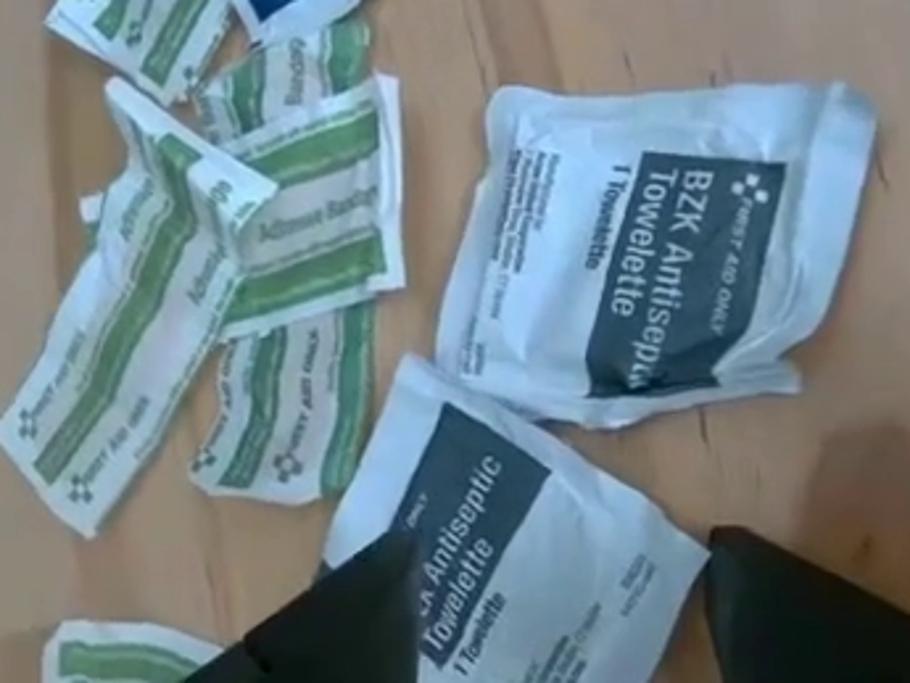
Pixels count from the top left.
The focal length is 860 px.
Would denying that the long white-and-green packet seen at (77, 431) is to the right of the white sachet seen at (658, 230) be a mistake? no
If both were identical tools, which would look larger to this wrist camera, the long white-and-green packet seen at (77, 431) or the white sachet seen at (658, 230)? the white sachet
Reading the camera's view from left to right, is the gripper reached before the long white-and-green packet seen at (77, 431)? no
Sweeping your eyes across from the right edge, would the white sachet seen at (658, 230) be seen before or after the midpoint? before
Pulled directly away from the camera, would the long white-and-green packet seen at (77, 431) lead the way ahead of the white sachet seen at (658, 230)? yes
